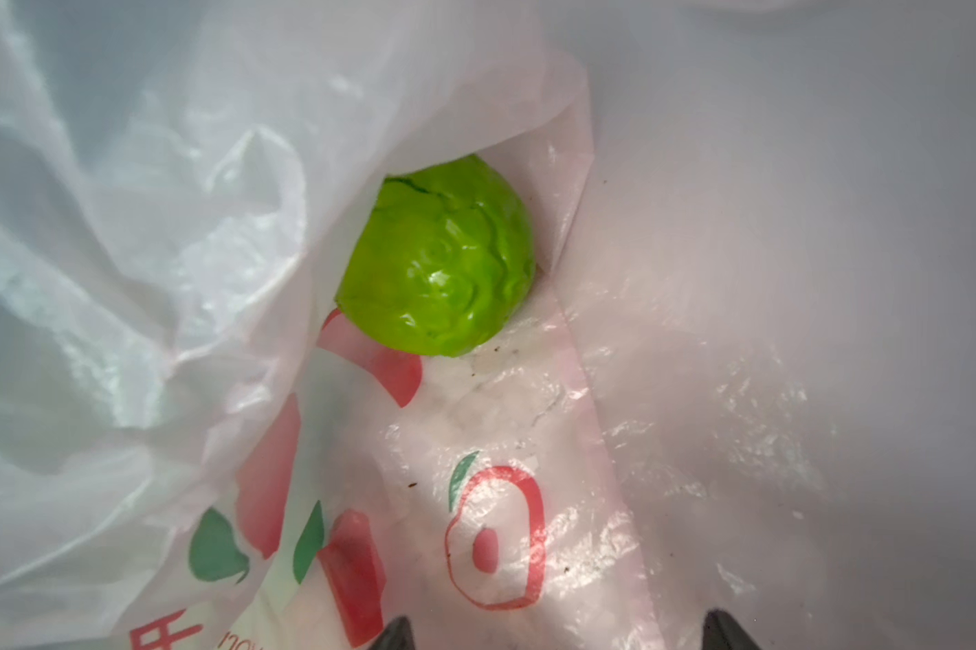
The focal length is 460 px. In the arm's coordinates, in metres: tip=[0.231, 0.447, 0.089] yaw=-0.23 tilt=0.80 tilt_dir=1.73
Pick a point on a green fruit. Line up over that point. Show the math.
Green fruit: at (438, 275)
Where the gripper would land: (624, 578)
Offset right in the picture ≈ -0.046 m
Offset up in the picture ≈ 0.092 m
Picture right, in the arm's axes = (cos(yaw), sin(yaw)) = (cos(-0.23), sin(-0.23)) = (0.974, -0.228)
Picture up, in the arm's axes = (-sin(yaw), cos(yaw)) = (0.228, 0.974)
Move = offset right * picture right + offset up * picture up = -0.046 * (0.974, -0.228) + 0.092 * (0.228, 0.974) = (-0.024, 0.100) m
New position = tip + move = (0.231, 0.447) + (-0.024, 0.100) = (0.207, 0.547) m
Length of the move = sqrt((-0.024)^2 + 0.100^2) = 0.103 m
Lined up before the move (within 0.02 m)? 0.103 >= 0.02, so no
